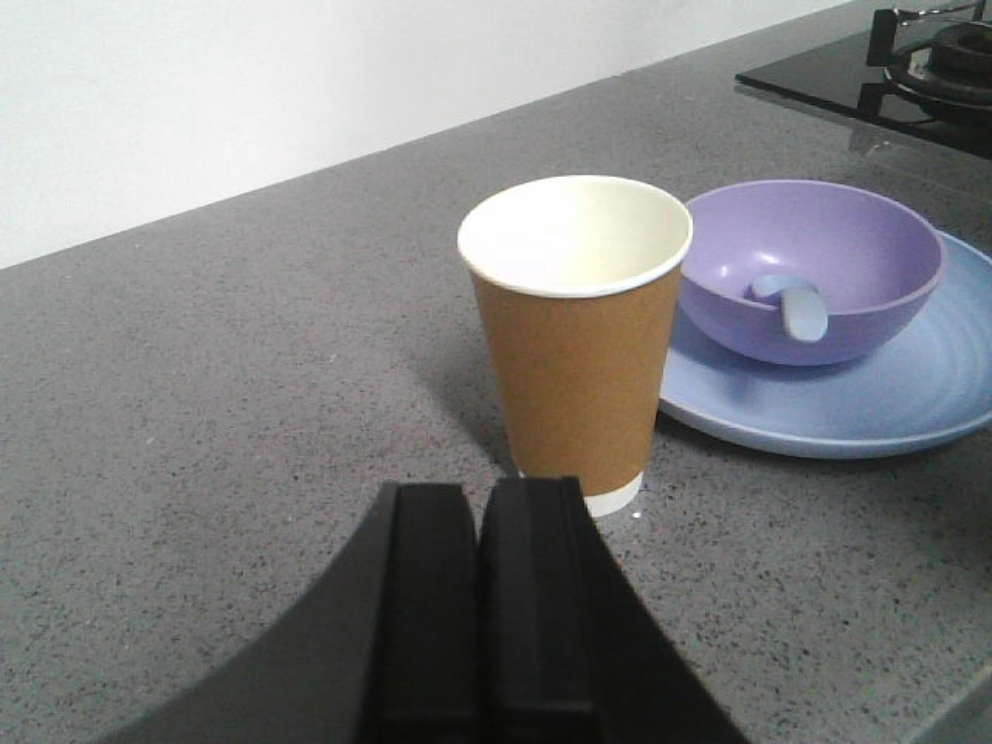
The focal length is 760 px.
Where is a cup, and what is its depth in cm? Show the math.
Location: (578, 341)
Endpoints: (482, 321), (663, 357)
Size in pixels = √((663 - 482)² + (357 - 321)²) = 185 px
Real size ≈ 7.1 cm
Depth = focal length × real size / size in pixels = 760 × 7.1 / 185 = 29.2 cm
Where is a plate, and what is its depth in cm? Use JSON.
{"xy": [870, 408], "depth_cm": 36.9}
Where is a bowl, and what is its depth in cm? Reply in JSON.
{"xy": [809, 267], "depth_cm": 45.1}
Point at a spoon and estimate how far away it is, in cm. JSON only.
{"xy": [794, 303], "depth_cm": 35.6}
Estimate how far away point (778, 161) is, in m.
0.608
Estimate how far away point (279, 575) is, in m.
0.334
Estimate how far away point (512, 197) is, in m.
0.317
